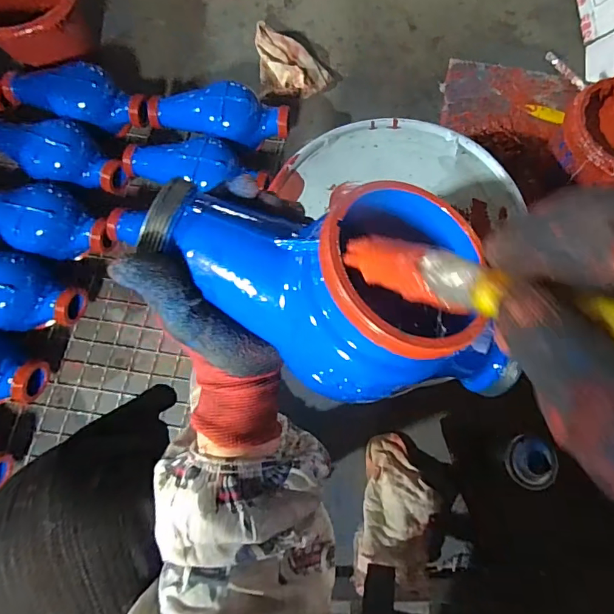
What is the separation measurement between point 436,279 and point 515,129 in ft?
2.032

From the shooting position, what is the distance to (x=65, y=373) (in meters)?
0.794

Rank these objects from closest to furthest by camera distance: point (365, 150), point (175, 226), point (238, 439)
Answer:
point (175, 226), point (238, 439), point (365, 150)

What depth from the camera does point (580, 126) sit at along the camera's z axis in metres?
0.490

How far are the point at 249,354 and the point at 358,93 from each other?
754 mm

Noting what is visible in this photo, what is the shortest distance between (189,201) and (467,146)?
0.354 metres

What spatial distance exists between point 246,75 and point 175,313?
2.693 feet

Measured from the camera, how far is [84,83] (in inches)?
29.83

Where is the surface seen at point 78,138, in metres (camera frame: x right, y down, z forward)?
(-0.382, -0.290, 0.750)

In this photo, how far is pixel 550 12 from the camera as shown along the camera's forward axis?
83.6 centimetres

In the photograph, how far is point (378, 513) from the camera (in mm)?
682

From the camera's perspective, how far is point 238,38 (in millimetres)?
882

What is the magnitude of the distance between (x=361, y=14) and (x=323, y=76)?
0.202 metres

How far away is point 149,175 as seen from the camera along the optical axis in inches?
31.40

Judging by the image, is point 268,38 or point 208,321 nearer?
point 208,321

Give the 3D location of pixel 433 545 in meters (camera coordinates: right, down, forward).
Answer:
(0.194, 0.347, 0.708)

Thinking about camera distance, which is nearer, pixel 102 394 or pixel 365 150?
pixel 365 150

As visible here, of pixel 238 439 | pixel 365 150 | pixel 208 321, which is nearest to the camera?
pixel 208 321

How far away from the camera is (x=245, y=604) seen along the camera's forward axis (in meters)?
0.297

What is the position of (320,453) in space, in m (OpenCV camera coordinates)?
(0.011, 0.098, 0.329)

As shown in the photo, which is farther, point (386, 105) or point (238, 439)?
point (386, 105)

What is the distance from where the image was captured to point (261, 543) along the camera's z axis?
0.293m

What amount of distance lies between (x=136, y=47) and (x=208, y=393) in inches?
35.59
